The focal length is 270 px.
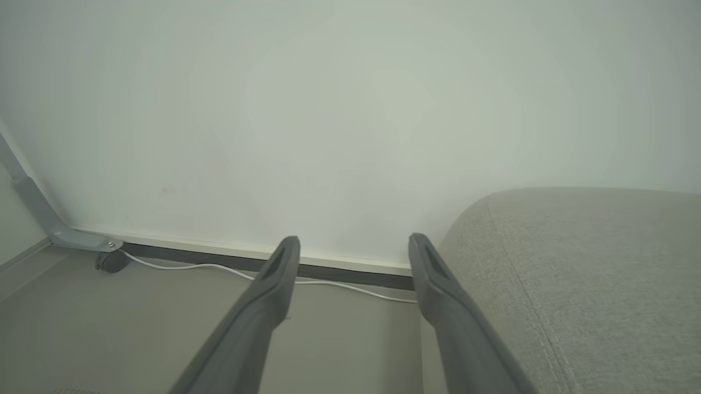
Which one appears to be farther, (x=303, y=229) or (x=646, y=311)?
(x=303, y=229)

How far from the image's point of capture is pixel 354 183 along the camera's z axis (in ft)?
1.68

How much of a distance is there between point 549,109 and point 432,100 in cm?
16.9

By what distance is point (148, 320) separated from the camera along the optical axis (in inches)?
22.03

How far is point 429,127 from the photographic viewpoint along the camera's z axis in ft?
1.43

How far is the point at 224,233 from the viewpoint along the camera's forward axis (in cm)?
64.5

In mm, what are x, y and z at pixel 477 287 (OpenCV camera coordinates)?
(110, 60, 231)

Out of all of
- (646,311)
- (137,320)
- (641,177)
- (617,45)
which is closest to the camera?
(646,311)

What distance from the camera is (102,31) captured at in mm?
434

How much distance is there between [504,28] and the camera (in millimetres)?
347

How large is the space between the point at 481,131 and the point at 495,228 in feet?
0.75

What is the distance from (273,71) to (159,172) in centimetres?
35.5

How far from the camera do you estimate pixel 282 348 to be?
511 millimetres

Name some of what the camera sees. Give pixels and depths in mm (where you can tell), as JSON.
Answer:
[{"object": "white cable", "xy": [236, 272]}, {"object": "seat", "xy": [574, 273], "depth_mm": 181}]

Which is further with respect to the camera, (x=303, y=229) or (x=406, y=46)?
(x=303, y=229)

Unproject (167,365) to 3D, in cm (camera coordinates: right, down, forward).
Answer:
(-33.2, 26.8, 48.0)

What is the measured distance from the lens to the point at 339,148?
1.575 ft

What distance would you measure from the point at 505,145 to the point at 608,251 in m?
0.29
